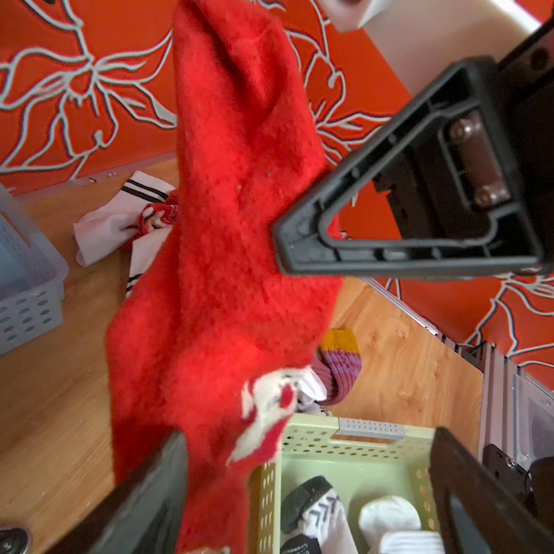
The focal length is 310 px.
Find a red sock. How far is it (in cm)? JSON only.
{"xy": [216, 322], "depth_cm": 9.7}
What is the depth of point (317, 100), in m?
0.590
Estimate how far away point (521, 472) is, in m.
0.451
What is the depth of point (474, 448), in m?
0.455
